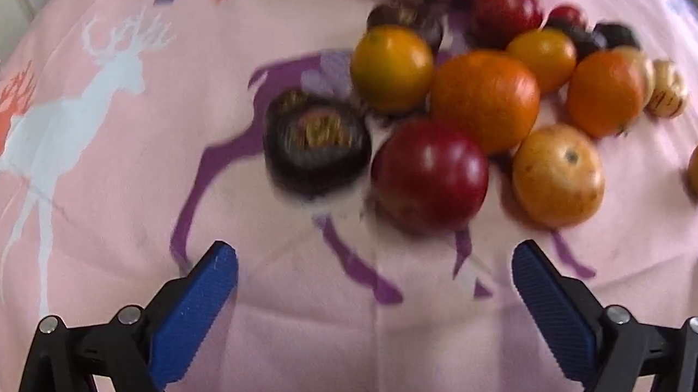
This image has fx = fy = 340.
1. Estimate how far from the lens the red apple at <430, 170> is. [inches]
It's 4.1 in away.
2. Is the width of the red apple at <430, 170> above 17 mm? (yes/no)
yes
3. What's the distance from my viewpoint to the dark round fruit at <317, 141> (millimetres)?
Somewhere near 125 mm.
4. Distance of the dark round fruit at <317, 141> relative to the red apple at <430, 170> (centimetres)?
Close to 4.5 cm.
